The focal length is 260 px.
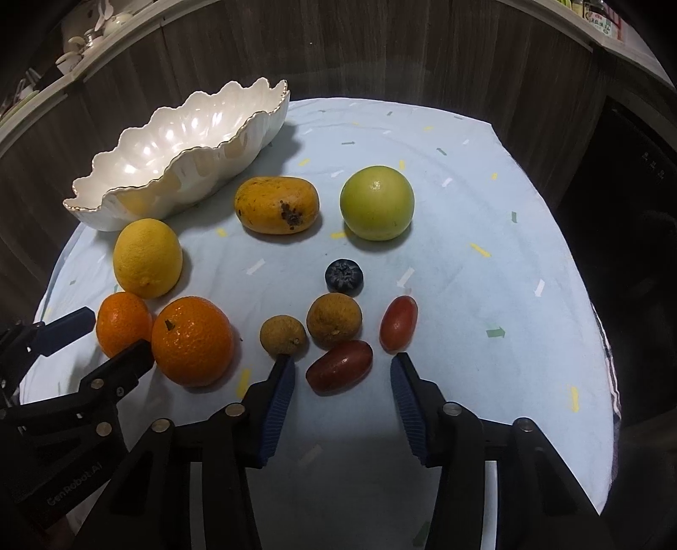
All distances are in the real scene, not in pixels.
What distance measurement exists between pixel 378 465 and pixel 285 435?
0.045 m

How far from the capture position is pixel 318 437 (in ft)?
0.353

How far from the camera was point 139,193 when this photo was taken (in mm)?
133

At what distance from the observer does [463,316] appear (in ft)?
0.443

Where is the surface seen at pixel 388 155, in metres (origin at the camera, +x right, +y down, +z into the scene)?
(0.045, -0.134, 0.229)

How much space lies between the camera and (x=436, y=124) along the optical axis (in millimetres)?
272

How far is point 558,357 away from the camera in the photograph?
0.371ft

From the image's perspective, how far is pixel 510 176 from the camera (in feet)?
0.668

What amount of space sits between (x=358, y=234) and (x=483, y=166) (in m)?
0.173

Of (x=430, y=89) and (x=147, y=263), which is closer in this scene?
(x=147, y=263)

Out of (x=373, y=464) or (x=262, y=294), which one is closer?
(x=373, y=464)

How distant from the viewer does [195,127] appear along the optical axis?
277 mm

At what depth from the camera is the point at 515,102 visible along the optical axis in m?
0.355

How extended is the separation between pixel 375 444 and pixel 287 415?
43mm

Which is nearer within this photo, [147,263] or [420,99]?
[147,263]

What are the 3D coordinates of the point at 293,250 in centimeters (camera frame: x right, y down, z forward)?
(-3.3, -2.8, 16.9)

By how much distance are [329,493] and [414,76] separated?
606 millimetres
